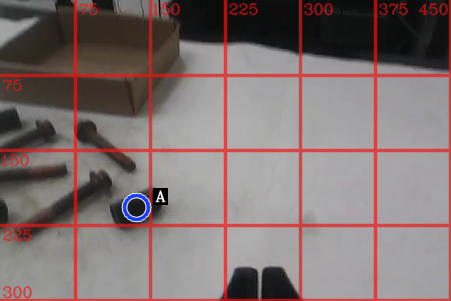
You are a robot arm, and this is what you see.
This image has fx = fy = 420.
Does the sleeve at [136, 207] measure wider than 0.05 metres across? no
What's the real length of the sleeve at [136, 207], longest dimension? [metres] 0.039 metres
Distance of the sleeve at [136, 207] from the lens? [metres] 0.327 metres
